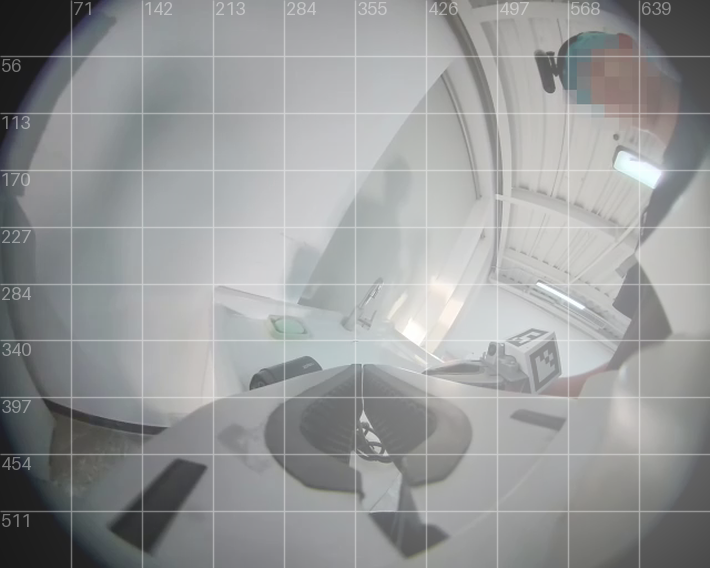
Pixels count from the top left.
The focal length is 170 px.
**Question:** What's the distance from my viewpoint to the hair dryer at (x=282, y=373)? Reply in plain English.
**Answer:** From where the picture was taken, the hair dryer at (x=282, y=373) is about 23.1 cm away.

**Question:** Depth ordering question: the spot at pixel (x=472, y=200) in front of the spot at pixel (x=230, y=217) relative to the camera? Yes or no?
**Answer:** no

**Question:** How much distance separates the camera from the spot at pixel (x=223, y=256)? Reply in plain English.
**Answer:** The distance between the lens and the spot at pixel (x=223, y=256) is 34.4 cm.

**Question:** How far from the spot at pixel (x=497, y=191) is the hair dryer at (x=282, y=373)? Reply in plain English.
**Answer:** A straight line from the hair dryer at (x=282, y=373) to the spot at pixel (x=497, y=191) would be 275.0 cm long.

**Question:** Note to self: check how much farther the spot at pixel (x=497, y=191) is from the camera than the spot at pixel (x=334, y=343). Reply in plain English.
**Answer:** Depth-wise, the spot at pixel (x=497, y=191) exceeds the spot at pixel (x=334, y=343) by 107.6 cm.

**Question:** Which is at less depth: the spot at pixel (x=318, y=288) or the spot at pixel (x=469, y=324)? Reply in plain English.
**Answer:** For the spot at pixel (x=318, y=288) versus the spot at pixel (x=469, y=324), closer to the camera is the spot at pixel (x=318, y=288).

